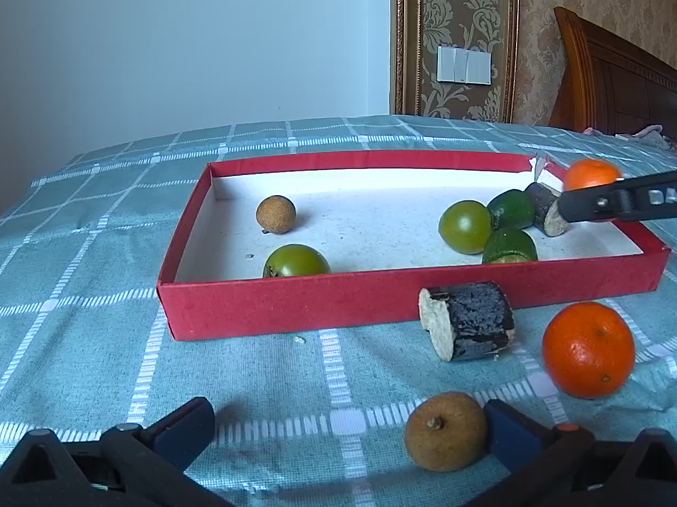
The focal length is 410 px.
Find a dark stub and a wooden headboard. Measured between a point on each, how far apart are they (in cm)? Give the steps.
Dark stub: at (468, 327), depth: about 16.3 cm
Wooden headboard: at (626, 90), depth: about 108.4 cm
Gap across the image: about 125.8 cm
Depth gap = 108.4 - 16.3 = 92.1 cm
Distance = sqrt(gap across the image^2 + depth gap^2) = sqrt(125.8^2 + 92.1^2) = 155.9 cm
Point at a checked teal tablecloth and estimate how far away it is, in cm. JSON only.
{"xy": [60, 314], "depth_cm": 20.6}
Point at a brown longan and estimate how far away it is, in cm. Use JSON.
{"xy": [445, 430], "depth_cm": 12.5}
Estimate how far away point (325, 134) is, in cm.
51.3
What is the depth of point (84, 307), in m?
0.212
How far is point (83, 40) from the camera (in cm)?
54.5
